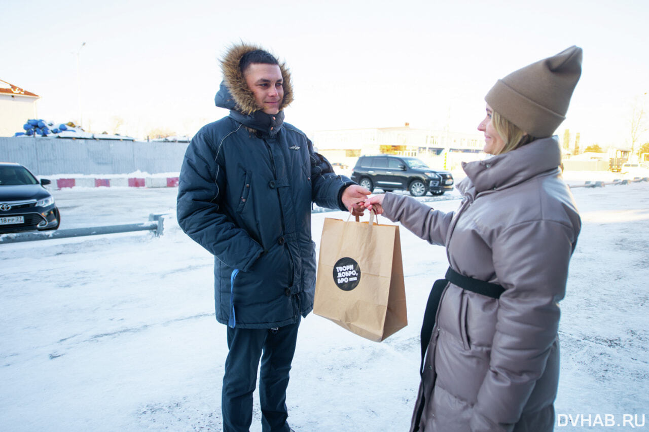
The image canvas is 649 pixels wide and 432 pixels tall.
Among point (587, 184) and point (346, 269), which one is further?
point (587, 184)

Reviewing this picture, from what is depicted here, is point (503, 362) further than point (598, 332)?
No

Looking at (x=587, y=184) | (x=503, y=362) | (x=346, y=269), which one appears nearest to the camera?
(x=503, y=362)

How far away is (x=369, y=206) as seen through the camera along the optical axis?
200cm

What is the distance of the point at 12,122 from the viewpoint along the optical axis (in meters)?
40.1

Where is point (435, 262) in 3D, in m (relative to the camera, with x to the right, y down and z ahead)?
(1.57, 0.66, 5.43)

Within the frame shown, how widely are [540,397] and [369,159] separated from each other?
47.7 ft

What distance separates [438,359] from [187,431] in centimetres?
154

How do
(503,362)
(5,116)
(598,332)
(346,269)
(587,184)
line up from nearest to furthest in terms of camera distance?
(503,362) → (346,269) → (598,332) → (587,184) → (5,116)

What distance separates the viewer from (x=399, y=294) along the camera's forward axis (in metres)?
1.79

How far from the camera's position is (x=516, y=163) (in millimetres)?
1223

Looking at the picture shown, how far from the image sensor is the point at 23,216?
689 cm

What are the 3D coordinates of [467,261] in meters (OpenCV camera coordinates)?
(0.49, 0.16, 1.32)

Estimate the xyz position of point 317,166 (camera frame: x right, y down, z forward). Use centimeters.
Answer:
(-4, -30, 235)

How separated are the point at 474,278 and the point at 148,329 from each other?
9.70ft

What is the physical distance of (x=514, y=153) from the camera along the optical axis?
1.24 m

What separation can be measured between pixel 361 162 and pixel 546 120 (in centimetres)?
1460

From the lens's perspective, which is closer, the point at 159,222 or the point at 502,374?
the point at 502,374

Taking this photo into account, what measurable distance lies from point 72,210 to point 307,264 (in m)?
10.9

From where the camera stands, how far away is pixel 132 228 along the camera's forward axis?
5.71 meters

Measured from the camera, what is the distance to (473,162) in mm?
1367

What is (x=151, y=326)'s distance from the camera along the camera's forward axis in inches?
133

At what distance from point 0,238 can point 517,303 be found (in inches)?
236
